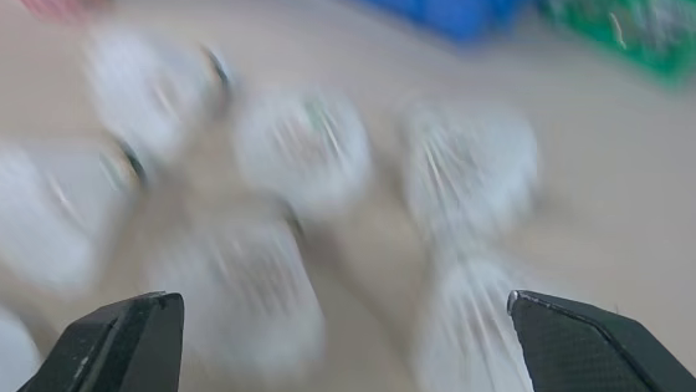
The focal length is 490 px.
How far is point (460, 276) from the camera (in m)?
0.198
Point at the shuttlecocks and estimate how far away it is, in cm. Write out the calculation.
Location: (300, 148)
Edges: (236, 155), (371, 161)
Size in pixels = √((371 - 236)² + (161 - 155)²) = 135 px
Actual size ≈ 6.8 cm
Distance from the camera = focal length · actual size / size in pixels = 490 · 6.8 / 135 = 24.7 cm
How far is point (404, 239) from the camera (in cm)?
21.9
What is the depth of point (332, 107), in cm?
25.4
